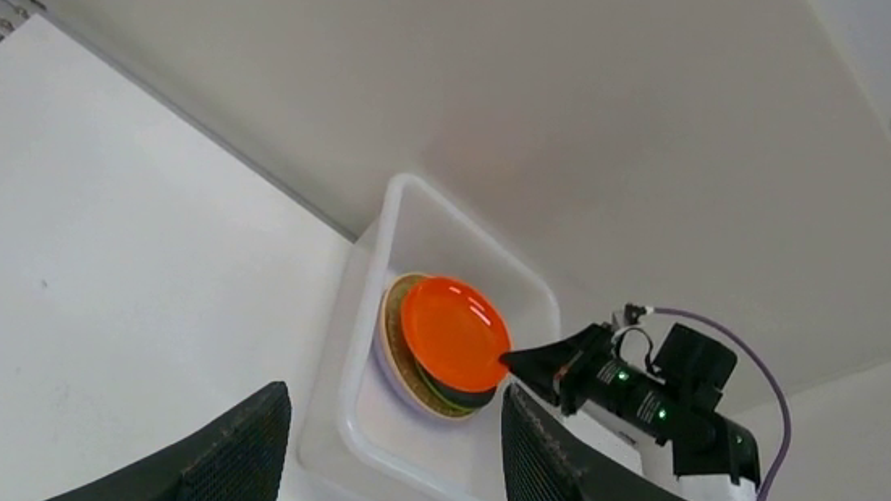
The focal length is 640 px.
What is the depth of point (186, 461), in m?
0.095
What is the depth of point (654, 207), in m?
0.774
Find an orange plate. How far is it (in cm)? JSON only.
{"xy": [455, 332], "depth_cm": 82.1}
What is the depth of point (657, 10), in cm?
60.1
